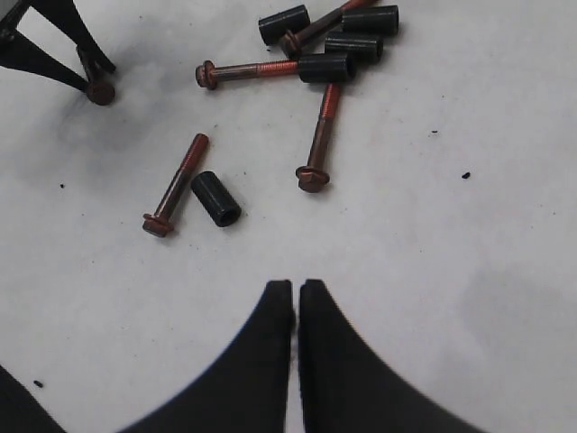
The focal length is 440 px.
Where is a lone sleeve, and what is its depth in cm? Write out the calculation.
Position in the image: (217, 199)
Opposite edges: (198, 174), (233, 223)
Size in pixels = sqrt((233 - 198)^2 + (223 - 174)^2) = 60 px
Actual size: about 3.7 cm
Depth = focal length * actual size / size in pixels = 440 * 3.7 / 60 = 27.1 cm
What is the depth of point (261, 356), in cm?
8.5
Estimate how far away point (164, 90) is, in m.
0.330
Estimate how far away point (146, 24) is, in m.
0.363
